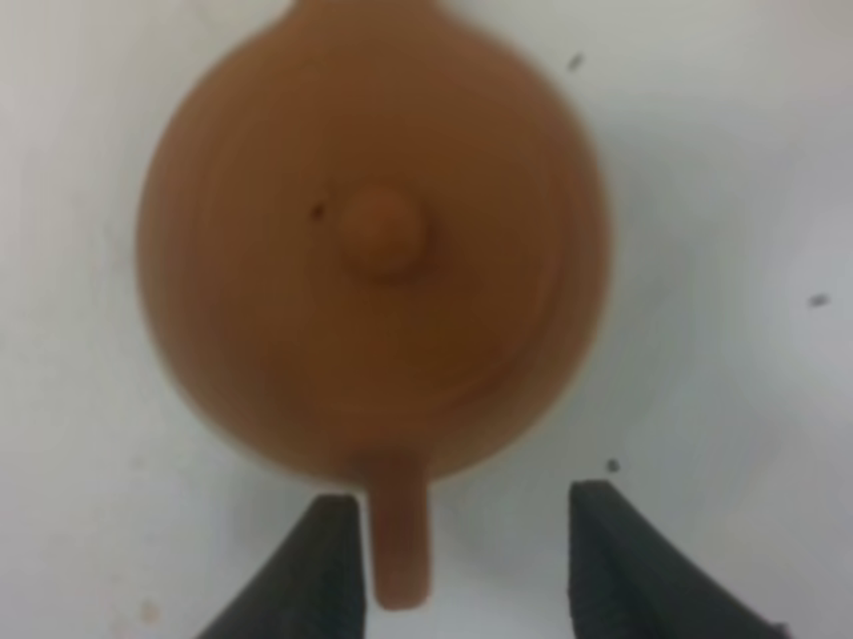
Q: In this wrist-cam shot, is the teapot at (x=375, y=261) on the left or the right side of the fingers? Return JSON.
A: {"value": "left"}
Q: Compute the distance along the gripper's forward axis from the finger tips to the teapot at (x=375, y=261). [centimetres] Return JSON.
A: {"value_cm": 7.7}
